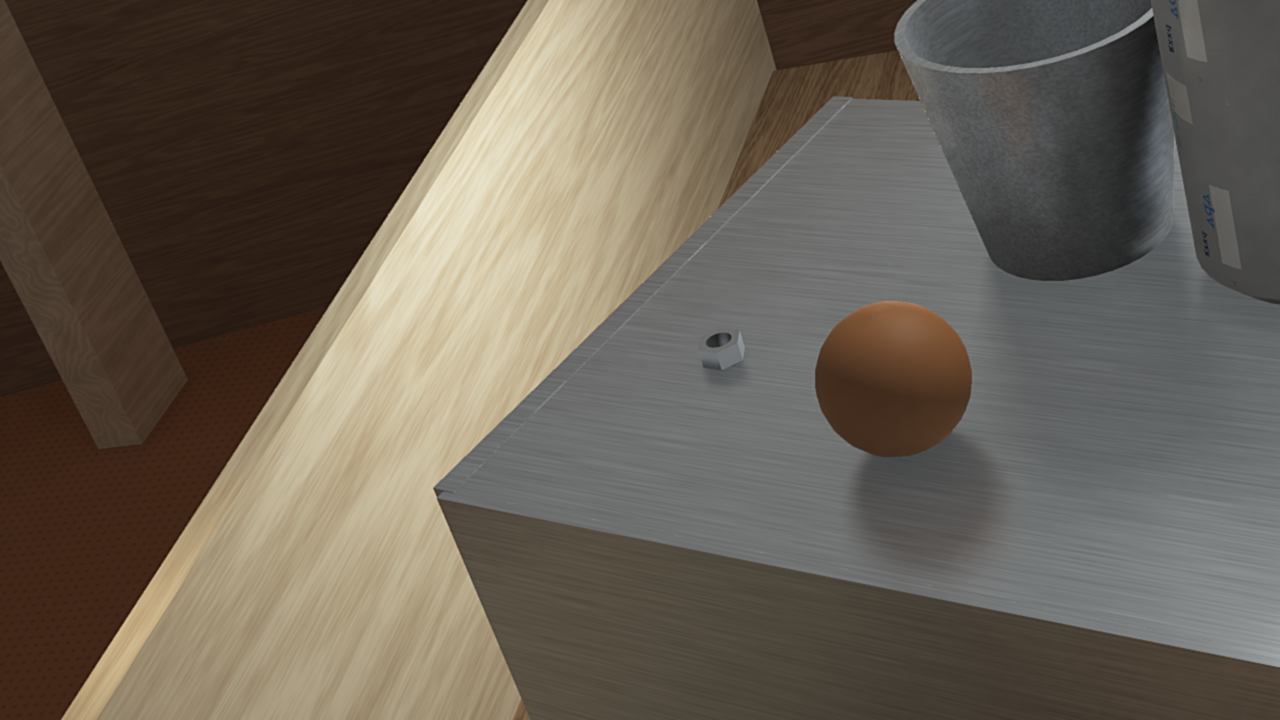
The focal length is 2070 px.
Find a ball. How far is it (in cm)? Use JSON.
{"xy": [893, 379], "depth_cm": 54.5}
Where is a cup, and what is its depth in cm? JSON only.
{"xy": [1049, 126], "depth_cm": 58.6}
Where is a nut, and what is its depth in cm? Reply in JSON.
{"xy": [721, 348], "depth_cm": 63.5}
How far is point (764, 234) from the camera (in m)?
0.703
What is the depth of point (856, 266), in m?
0.667
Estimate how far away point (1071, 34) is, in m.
0.645
